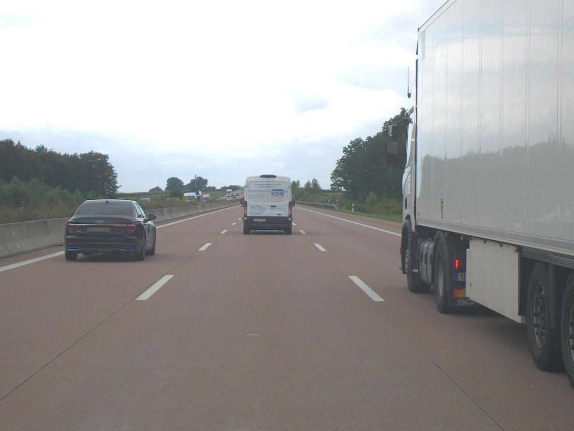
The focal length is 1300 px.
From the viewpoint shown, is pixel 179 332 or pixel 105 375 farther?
pixel 179 332

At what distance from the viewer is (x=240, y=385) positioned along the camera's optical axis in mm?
10552

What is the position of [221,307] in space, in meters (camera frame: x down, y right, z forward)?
(1.25, -0.90, 17.75)

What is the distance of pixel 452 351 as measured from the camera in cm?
1294

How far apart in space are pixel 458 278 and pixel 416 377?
5.60m

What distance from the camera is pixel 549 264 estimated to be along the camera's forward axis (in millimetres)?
11349

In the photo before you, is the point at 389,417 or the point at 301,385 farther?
the point at 301,385

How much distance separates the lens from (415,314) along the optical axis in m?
17.0

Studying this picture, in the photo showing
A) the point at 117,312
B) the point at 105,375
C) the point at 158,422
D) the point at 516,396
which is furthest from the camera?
the point at 117,312

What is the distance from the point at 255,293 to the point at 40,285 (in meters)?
4.01

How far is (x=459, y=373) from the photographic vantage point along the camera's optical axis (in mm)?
11387

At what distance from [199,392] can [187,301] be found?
28.3 ft

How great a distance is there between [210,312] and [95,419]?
27.0ft

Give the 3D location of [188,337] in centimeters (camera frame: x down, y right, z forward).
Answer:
(132, -108, 1418)

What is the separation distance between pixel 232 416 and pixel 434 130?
10.6 metres

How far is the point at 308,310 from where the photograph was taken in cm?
1744

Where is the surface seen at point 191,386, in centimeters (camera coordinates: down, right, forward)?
(137, -77, 1045)

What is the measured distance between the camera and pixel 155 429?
333 inches

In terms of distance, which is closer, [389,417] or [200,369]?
[389,417]

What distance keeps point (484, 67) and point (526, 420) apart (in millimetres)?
6032

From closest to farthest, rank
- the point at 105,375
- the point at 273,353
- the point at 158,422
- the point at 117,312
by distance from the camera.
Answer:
the point at 158,422 < the point at 105,375 < the point at 273,353 < the point at 117,312

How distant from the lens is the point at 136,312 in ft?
55.8

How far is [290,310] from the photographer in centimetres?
1745
